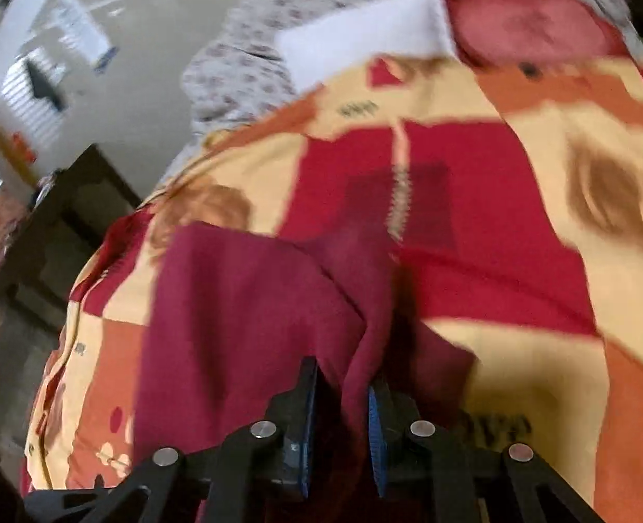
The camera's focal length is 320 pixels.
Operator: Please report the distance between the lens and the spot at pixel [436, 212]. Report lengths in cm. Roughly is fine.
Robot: Somewhere near 26 cm.
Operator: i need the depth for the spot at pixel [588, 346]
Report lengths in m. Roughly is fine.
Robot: Its depth is about 0.12 m.
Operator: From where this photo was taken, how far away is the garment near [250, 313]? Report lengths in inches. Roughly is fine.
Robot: It's about 6 in away.
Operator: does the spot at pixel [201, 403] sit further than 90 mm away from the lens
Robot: yep
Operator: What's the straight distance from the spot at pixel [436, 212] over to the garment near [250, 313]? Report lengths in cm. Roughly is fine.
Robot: About 18 cm, straight-line.
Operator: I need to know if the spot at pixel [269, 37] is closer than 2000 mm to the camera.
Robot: yep
